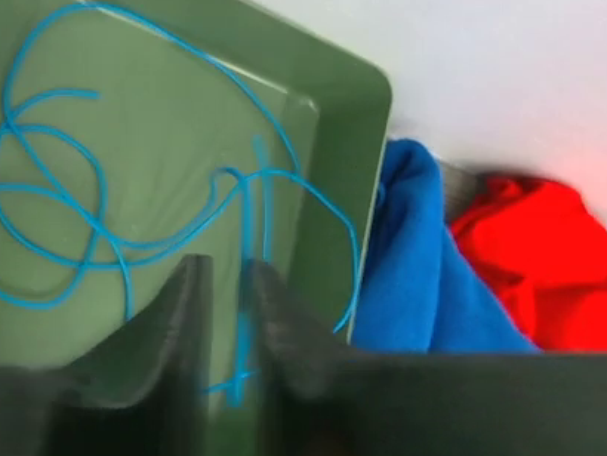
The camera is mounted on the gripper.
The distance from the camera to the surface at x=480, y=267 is 0.350 m.
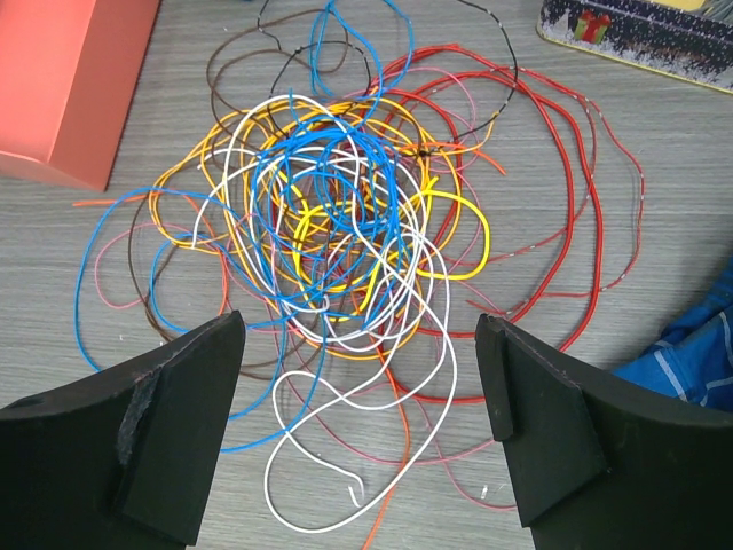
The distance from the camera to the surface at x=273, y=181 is 0.303 m.
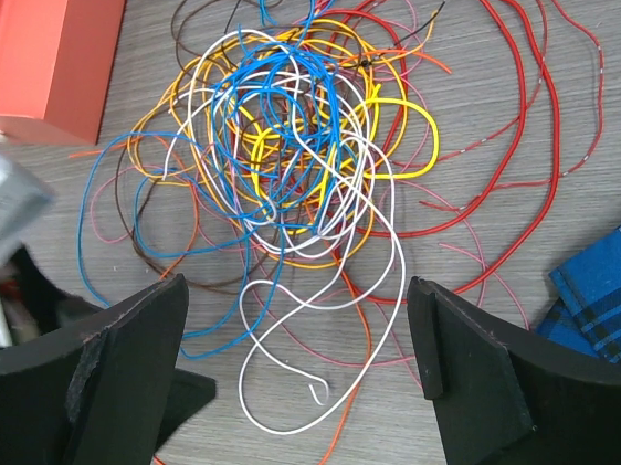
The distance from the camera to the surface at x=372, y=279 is 0.297 m.
